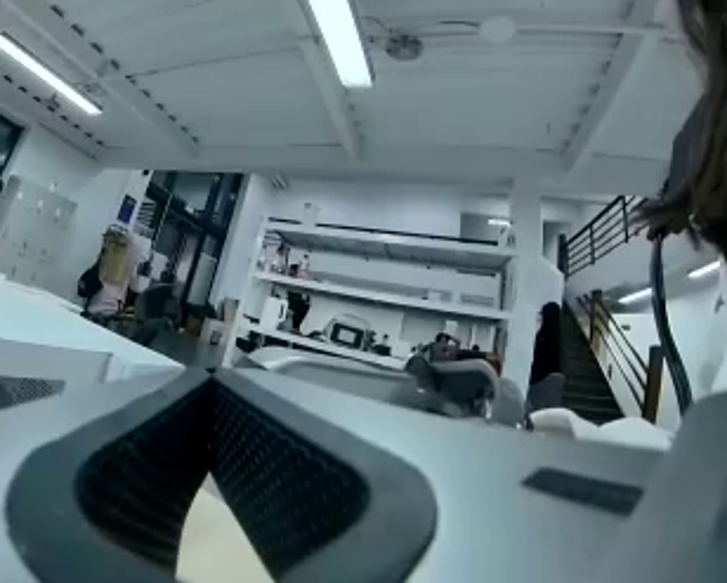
Please report the distance between the lens and point (501, 83). [m] about 2.70 meters
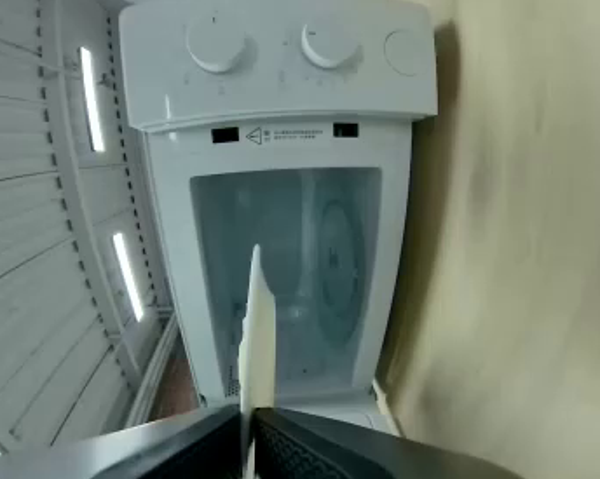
Please report the distance between the lens and point (375, 121). [m] about 0.25 meters
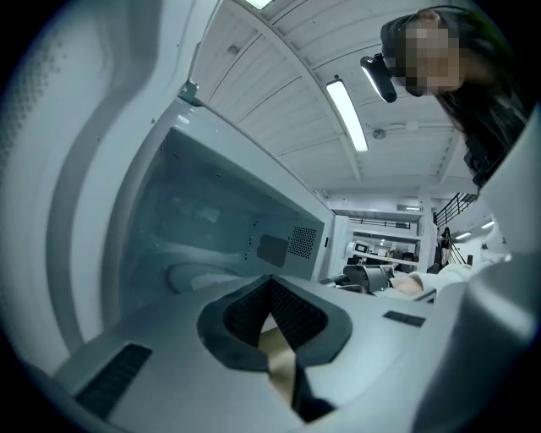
Please report the distance between the lens and point (248, 107). [m] about 2.08 meters
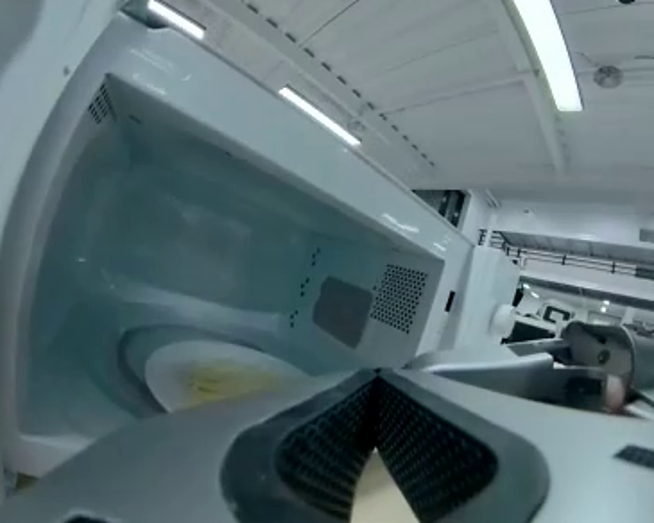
Please report the distance between the lens and point (593, 147). [m] about 1.97 meters
